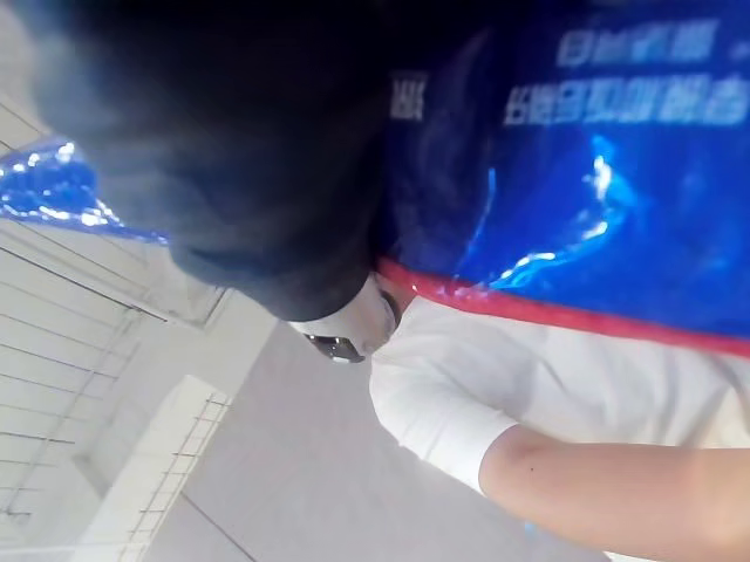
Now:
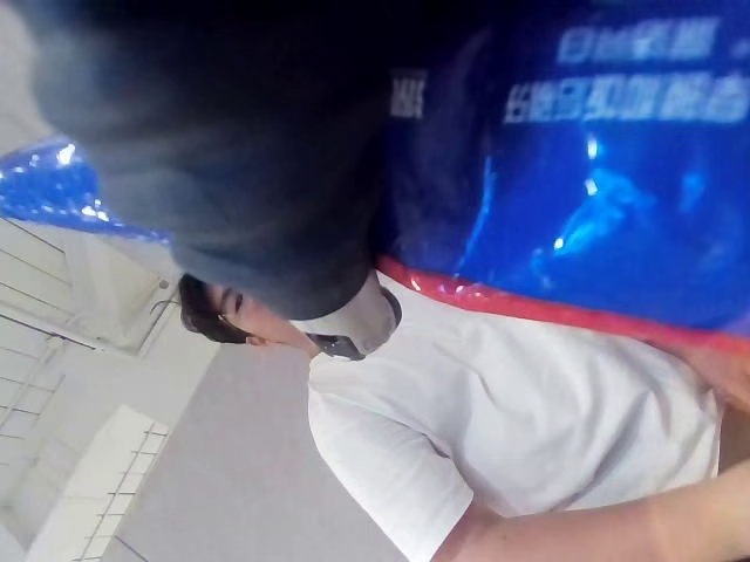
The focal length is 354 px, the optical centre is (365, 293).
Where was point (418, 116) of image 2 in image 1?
on the gripper
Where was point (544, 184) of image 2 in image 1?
on the gripper
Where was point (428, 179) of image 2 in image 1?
on the gripper
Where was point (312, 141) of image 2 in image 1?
on the gripper
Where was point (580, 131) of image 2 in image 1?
on the gripper
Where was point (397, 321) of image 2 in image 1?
on the gripper
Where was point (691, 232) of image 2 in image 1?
on the gripper
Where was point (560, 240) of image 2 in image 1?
moved
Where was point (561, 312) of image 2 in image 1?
on the gripper
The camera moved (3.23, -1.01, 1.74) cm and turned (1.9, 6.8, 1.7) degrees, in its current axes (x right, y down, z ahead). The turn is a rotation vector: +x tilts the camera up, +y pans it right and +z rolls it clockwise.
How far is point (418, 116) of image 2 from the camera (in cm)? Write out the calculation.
In image 1: it moves with the camera, so can't triangulate
Depth by eye ≈ 7.1 cm
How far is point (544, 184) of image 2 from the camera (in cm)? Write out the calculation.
In image 1: it moves with the camera, so can't triangulate
Depth by eye ≈ 7.1 cm
